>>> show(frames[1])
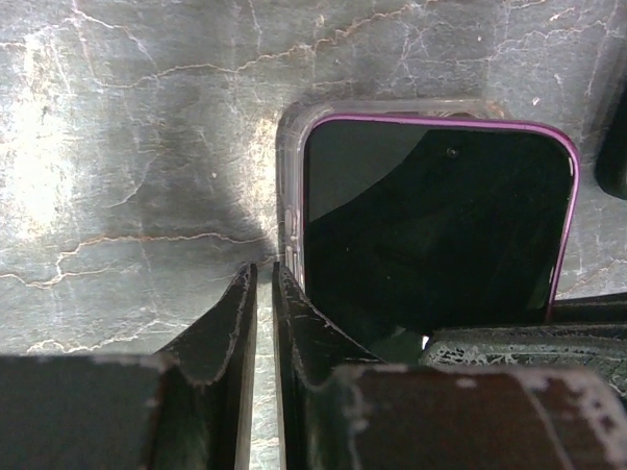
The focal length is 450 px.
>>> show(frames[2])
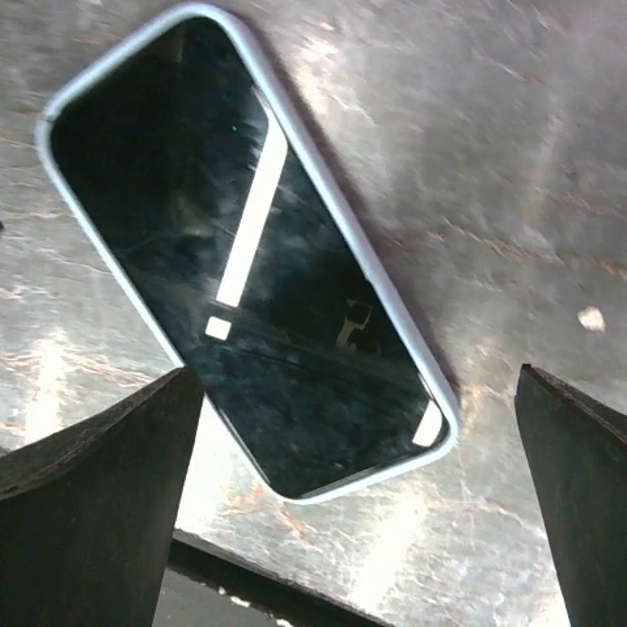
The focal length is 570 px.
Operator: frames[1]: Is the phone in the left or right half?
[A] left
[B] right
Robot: B
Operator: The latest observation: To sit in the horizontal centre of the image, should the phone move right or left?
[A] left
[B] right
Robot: B
